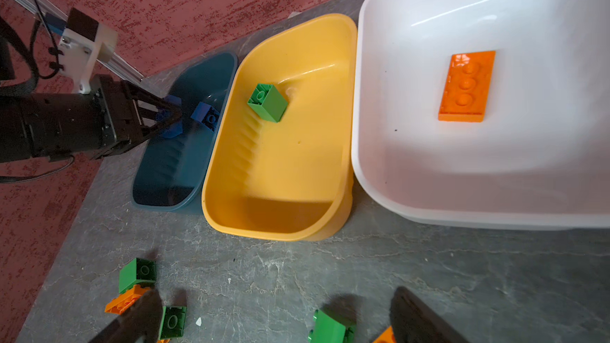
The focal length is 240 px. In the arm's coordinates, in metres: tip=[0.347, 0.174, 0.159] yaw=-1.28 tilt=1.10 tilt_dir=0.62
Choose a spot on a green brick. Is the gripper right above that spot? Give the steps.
Green brick: pixel (331, 336)
Going straight down, the gripper lands at: (361, 311)
Gap right in the picture ~ -0.019 m
Gap up in the picture ~ -0.015 m
Picture right, in the arm's axes = (cos(yaw), sin(yaw)) = (cos(-1.28), sin(-1.28)) = (0.287, -0.958)
Picture up, in the arm's axes = (-sin(yaw), cos(yaw)) = (0.958, 0.287)
Move = gap right * picture right + gap up * picture up = -0.019 * (0.287, -0.958) + (-0.015) * (0.958, 0.287) = (-0.020, 0.014) m
Target = tip + move = (0.347, 0.174) + (-0.020, 0.014) = (0.327, 0.188) m
Length of the move = sqrt((-0.020)**2 + 0.014**2) = 0.024 m
Lined up (within 0.02 m)? 0.024 >= 0.02, so no
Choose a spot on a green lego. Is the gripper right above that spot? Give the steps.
Green lego: pixel (268, 103)
Going straight down, the gripper lands at: (361, 311)
Gap right in the picture ~ -0.064 m
Gap up in the picture ~ 0.223 m
Picture right, in the arm's axes = (cos(yaw), sin(yaw)) = (cos(-1.28), sin(-1.28)) = (0.287, -0.958)
Picture up, in the arm's axes = (-sin(yaw), cos(yaw)) = (0.958, 0.287)
Move = gap right * picture right + gap up * picture up = -0.064 * (0.287, -0.958) + 0.223 * (0.958, 0.287) = (0.195, 0.125) m
Target = tip + move = (0.347, 0.174) + (0.195, 0.125) = (0.542, 0.299) m
Length of the move = sqrt(0.195**2 + 0.125**2) = 0.232 m
Lined up (within 0.02 m)? 0.232 >= 0.02, so no
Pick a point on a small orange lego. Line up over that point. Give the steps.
Small orange lego: pixel (470, 68)
Going straight down, the gripper lands at: (361, 311)
Gap right in the picture ~ 0.138 m
Gap up in the picture ~ 0.177 m
Picture right, in the arm's axes = (cos(yaw), sin(yaw)) = (cos(-1.28), sin(-1.28)) = (0.287, -0.958)
Picture up, in the arm's axes = (-sin(yaw), cos(yaw)) = (0.958, 0.287)
Move = gap right * picture right + gap up * picture up = 0.138 * (0.287, -0.958) + 0.177 * (0.958, 0.287) = (0.209, -0.081) m
Target = tip + move = (0.347, 0.174) + (0.209, -0.081) = (0.556, 0.093) m
Length of the move = sqrt(0.209**2 + (-0.081)**2) = 0.224 m
Lined up before the move (within 0.02 m)? 0.224 >= 0.02, so no
